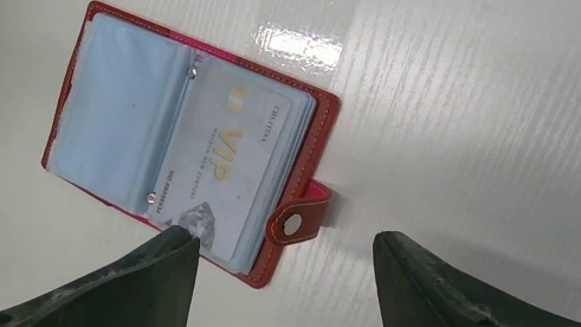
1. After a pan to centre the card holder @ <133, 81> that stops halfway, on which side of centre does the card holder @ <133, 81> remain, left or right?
left
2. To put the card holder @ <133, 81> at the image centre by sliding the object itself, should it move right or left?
right
